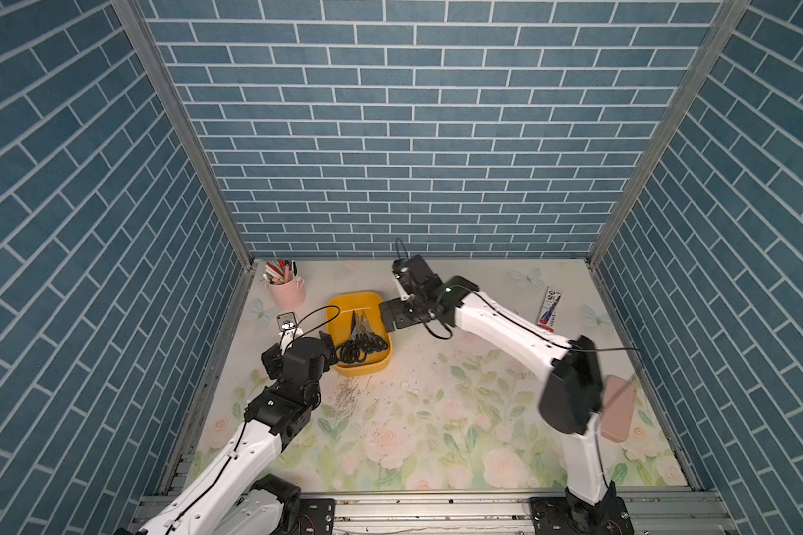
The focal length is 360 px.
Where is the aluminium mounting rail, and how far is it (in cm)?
(678, 515), 77.6 cm
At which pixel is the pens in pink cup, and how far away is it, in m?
(280, 271), 1.062 m
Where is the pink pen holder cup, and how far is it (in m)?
(290, 295), 1.071 m
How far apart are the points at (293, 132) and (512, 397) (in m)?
0.878
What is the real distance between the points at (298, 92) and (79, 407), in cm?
76.7
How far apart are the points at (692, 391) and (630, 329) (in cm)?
27.2
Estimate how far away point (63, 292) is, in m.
0.595
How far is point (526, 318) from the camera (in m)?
1.081
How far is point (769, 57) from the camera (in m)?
0.671
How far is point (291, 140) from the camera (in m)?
0.946
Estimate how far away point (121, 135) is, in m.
0.720
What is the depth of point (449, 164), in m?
0.999
